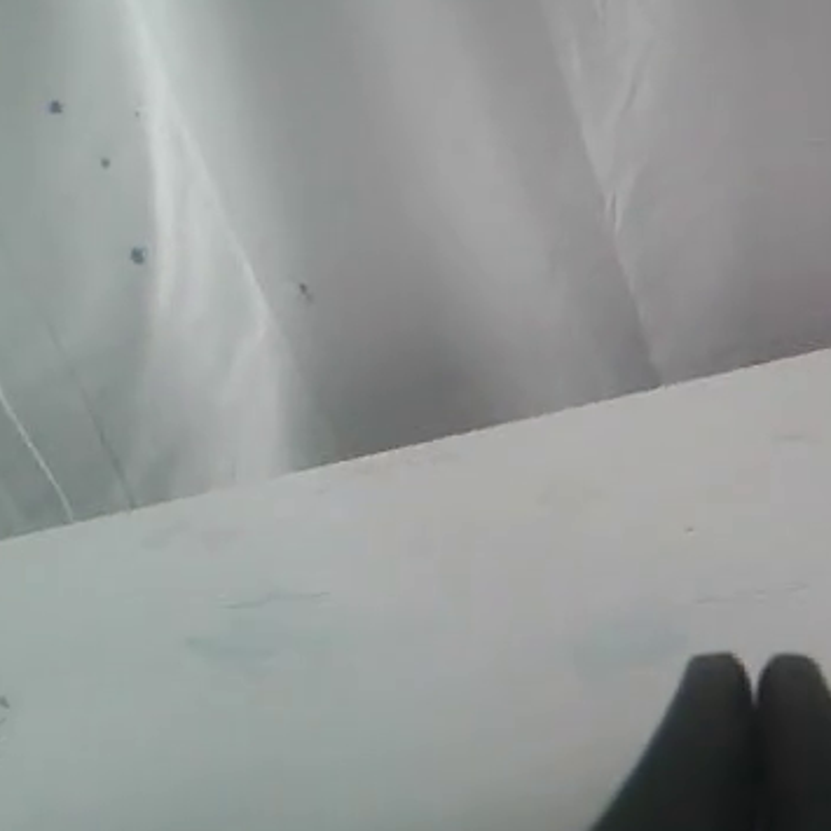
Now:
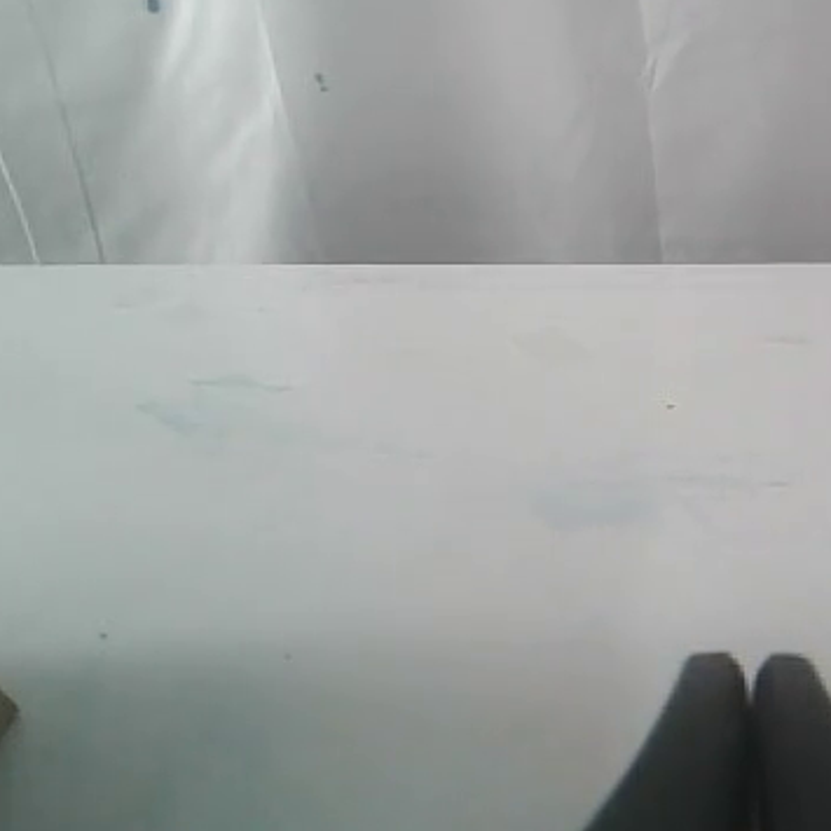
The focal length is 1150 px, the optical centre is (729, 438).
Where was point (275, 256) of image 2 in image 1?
[292, 465]
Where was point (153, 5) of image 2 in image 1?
[138, 257]
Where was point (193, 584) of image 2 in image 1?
[255, 809]
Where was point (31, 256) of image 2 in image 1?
[68, 513]
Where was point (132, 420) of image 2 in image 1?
[178, 656]
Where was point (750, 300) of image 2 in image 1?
[747, 405]
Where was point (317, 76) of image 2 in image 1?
[299, 286]
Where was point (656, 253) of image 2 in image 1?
[653, 377]
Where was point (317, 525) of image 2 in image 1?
[365, 723]
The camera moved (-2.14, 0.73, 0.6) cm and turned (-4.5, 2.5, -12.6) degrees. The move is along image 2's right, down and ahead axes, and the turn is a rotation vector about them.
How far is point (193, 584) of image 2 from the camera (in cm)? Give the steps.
Same point in image 1: (255, 809)
Lens distortion: small
With the camera's turn undone = (255, 809) rotated by (4.5, -2.5, 12.6) degrees = (145, 602)
Shift in x = 145 - 193 = -48 px
Pixels from centre = 145 - 729 = -584 px
Depth = (focal length * move right - pixels from centre * move ahead) / shift = (1150 * (-2.14) - (-584) * 0.6) / (-48) = (-2461 - (-350.4)) / (-48) = -2110.6 / (-48) = 44.0 cm
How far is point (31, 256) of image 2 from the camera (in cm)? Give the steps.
Same point in image 1: (68, 513)
Lens distortion: too large to triangulate
Depth by eye: about 83.2 cm
